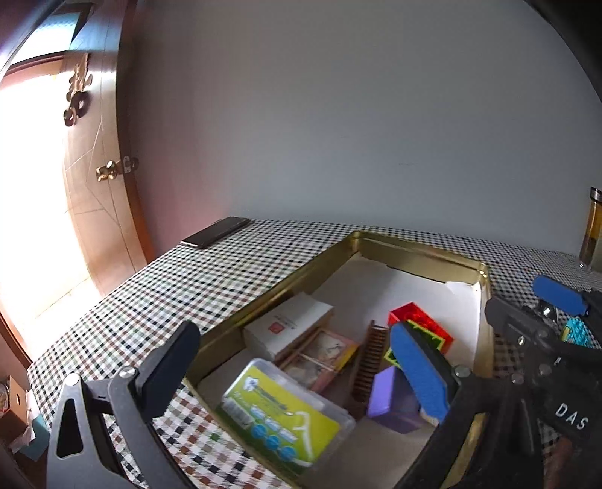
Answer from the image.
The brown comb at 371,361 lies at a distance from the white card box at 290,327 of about 72 mm.
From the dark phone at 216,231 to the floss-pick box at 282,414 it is 422 mm.
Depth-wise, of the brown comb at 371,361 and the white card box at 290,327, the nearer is the brown comb.
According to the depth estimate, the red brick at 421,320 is 182 mm from the camera.
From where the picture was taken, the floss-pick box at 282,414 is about 107 mm away.
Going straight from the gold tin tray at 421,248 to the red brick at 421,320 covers 116 mm.
